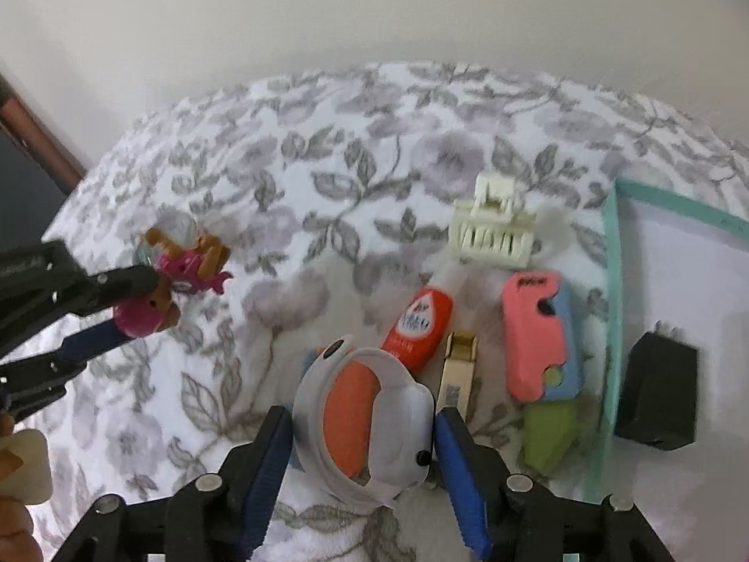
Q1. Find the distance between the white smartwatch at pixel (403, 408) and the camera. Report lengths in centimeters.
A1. Around 12 cm.

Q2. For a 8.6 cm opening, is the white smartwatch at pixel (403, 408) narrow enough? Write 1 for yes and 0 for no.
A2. 1

